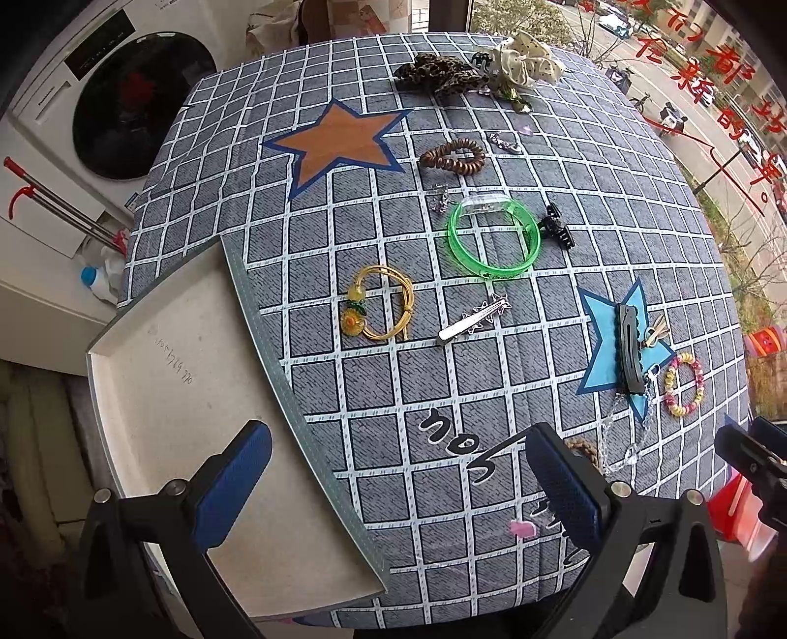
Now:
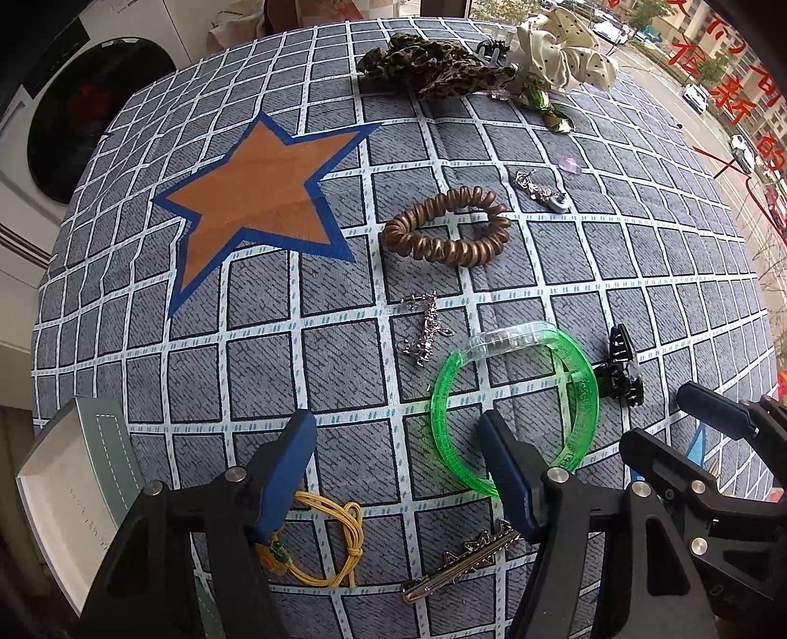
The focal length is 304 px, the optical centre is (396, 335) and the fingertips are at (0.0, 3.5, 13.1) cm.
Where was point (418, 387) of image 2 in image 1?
[441, 225]
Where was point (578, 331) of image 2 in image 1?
[527, 207]
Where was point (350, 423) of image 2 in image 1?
[406, 240]
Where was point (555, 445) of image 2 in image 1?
[519, 259]
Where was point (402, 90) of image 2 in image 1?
[424, 90]
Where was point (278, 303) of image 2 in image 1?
[364, 190]
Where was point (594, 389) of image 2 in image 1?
[537, 229]
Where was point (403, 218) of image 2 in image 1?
[429, 153]
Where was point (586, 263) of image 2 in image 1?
[532, 178]
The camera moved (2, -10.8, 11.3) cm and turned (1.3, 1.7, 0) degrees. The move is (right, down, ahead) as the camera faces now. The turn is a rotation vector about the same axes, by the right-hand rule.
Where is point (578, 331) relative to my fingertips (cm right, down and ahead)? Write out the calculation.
Match in image 1: (527, 207)
Lens distortion: too large to triangulate
Estimated depth ≈ 13.3 cm
Right of the camera ≈ 9.1 cm
Down from the camera ≈ -0.2 cm
From the fingertips = (right, down, depth) − fingertips = (9.1, -0.2, 13.3) − (0.0, 3.5, 13.1) = (9.1, -3.7, 0.2) cm
Would closing now pinch that exact spot? no
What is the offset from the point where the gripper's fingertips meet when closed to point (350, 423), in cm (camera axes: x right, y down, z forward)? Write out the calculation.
Match in image 1: (406, 240)
Lens distortion: small
Without the rotation = (406, 240) rotated by (-1.3, -1.7, 0) degrees = (397, 248)
Disparity in y = 248 − 423 = -175 px
Pixels from centre = 248 − 335 = -87 px
Depth = (focal length × move down − pixels from centre × move ahead) / disparity = (304 × (-10.8) − (-87) × 11.3) / (-175) = (-3283.2 − (-983.1)) / (-175) = -2300.1 / (-175) = 13.1 cm
Right of the camera ≈ -2.1 cm
Down from the camera ≈ 4.0 cm
From the fingertips = (right, down, depth) − fingertips = (-2.1, 4.0, 13.1) − (0.0, 3.5, 13.1) = (-2.1, 0.5, 0.0) cm
Would closing now pinch that exact spot? maybe
